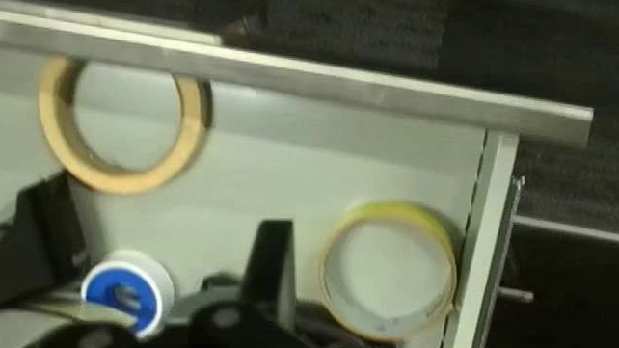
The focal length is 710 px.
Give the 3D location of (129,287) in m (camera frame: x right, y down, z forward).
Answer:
(-0.118, 0.075, 0.473)

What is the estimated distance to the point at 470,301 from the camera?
0.411 meters

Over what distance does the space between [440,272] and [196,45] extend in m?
0.194

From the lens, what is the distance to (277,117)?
43.5cm

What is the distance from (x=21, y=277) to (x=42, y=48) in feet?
0.494

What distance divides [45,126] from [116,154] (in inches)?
1.74

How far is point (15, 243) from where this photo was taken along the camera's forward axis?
1.449 feet

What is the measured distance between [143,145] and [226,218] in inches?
2.72

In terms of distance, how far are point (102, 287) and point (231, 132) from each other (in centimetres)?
13.5

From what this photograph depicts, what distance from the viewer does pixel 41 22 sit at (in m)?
0.376

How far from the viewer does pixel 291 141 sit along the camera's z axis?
1.431 feet

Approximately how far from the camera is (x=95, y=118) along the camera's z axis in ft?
1.504

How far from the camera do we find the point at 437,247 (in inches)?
16.61

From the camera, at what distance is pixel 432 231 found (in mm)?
406

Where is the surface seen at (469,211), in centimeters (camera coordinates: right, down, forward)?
(9.7, 2.3, 42.4)

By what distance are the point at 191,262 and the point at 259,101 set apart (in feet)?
0.376

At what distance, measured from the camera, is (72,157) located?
452 mm

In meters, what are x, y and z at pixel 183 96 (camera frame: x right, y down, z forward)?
(-0.074, -0.046, 0.432)
